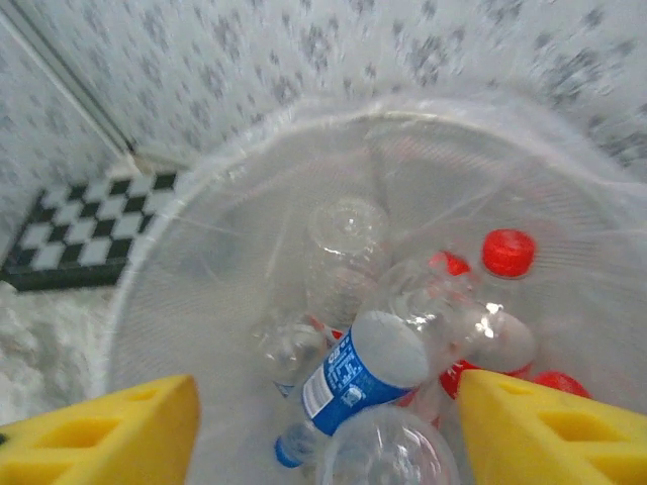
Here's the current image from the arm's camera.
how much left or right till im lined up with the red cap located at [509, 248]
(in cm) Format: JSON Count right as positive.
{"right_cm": 10.5}

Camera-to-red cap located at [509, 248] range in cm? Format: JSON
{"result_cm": 22.5}

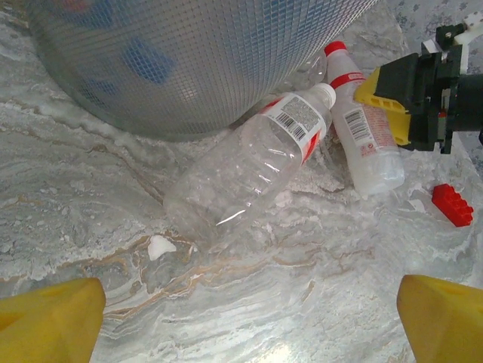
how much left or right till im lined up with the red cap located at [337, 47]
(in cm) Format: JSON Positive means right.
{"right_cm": 12.0}

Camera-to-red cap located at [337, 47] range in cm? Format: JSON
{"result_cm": 40.0}

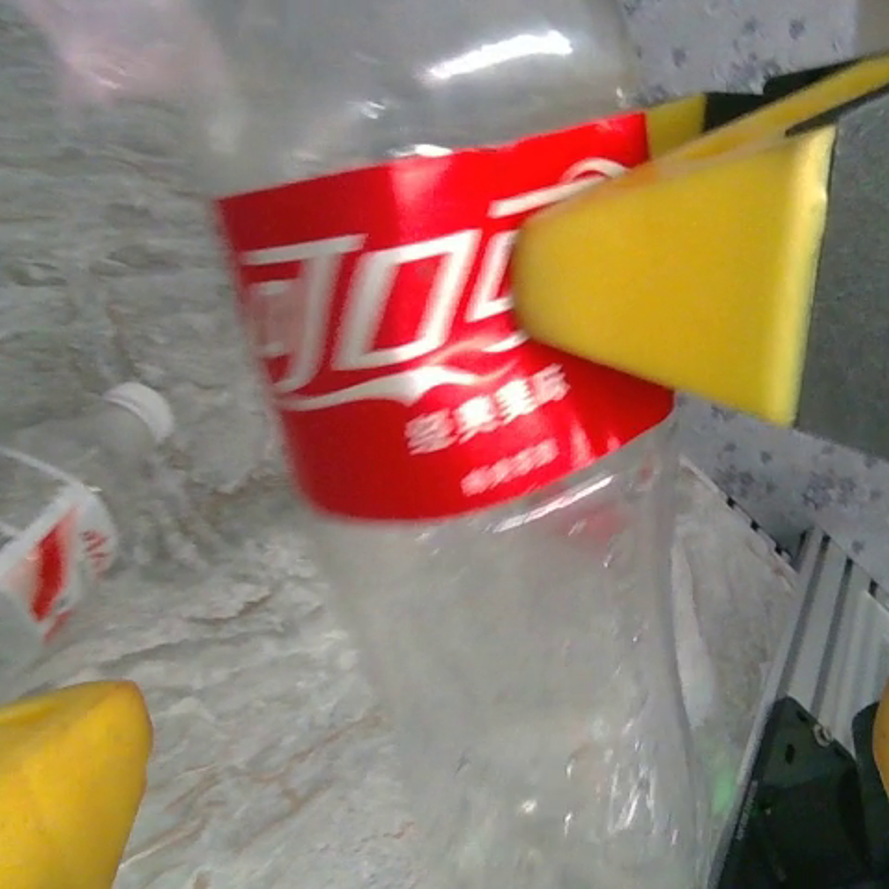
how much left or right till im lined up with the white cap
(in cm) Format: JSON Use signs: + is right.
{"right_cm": -16.7}

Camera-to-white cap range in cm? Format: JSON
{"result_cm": 33.1}

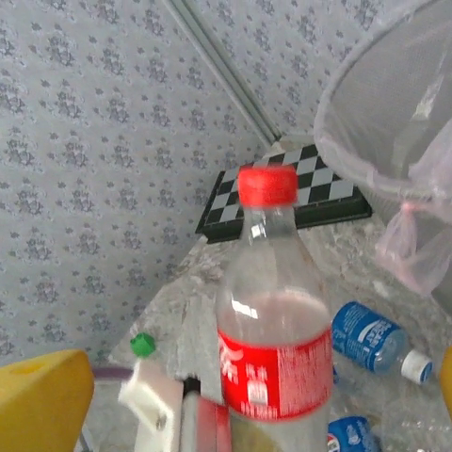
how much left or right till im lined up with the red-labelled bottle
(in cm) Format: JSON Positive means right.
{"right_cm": 0.4}

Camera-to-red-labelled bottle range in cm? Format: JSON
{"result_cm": 17.9}

